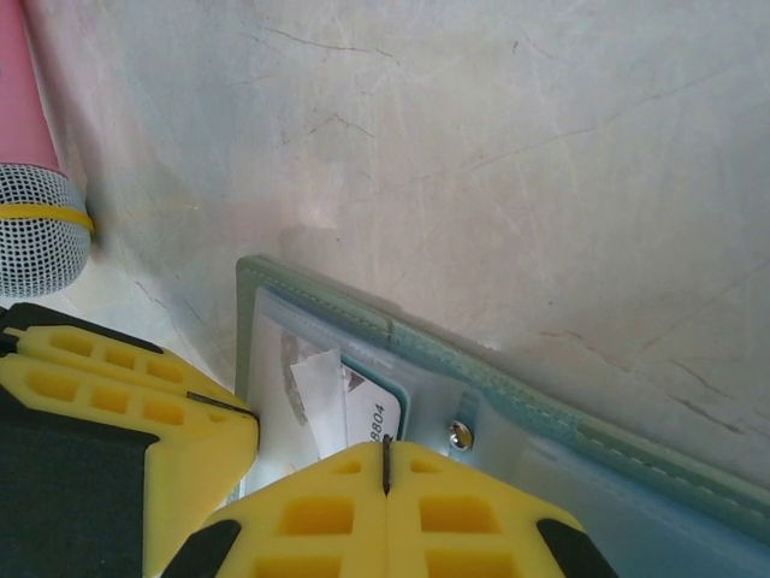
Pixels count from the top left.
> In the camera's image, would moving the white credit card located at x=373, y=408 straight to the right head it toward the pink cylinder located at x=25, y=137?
no
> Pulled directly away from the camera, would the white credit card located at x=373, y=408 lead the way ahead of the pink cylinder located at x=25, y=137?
no
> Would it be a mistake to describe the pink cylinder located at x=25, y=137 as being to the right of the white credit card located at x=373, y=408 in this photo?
yes
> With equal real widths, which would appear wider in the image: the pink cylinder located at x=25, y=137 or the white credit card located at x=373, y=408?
the white credit card
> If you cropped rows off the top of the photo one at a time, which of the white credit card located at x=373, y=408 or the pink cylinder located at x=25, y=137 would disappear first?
the pink cylinder
